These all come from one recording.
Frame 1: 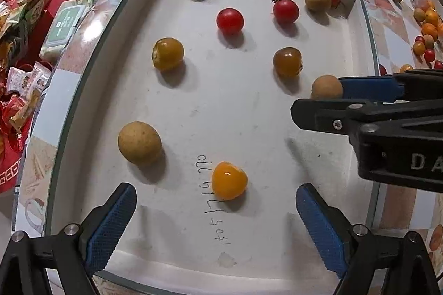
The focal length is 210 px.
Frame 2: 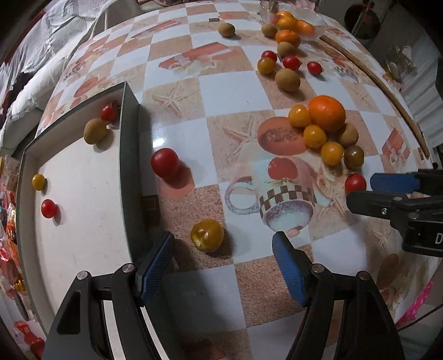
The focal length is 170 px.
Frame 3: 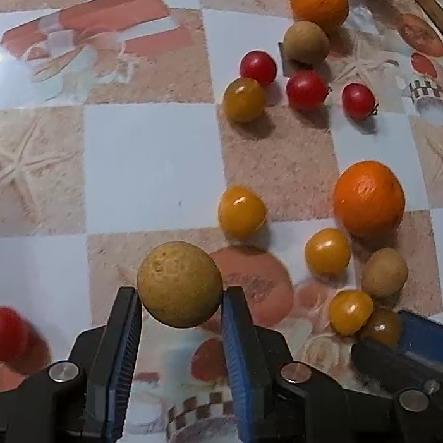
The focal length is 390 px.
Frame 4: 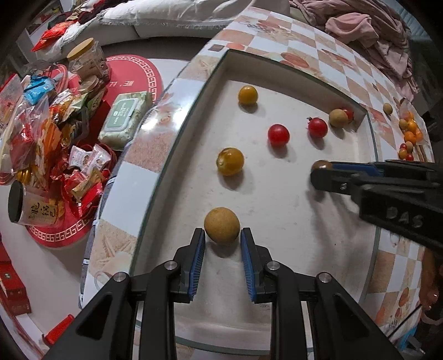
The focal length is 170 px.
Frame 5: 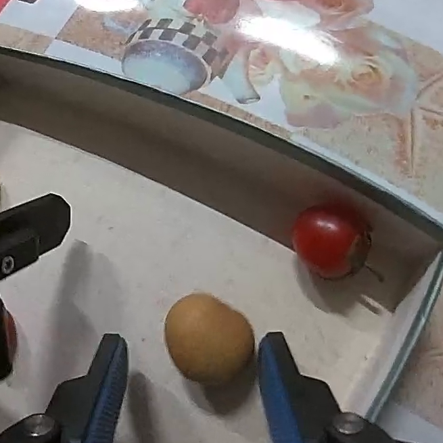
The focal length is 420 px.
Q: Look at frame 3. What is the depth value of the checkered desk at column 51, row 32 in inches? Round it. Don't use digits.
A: Eight inches.
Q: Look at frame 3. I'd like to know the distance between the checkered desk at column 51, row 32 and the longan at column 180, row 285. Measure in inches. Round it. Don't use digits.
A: Six inches.
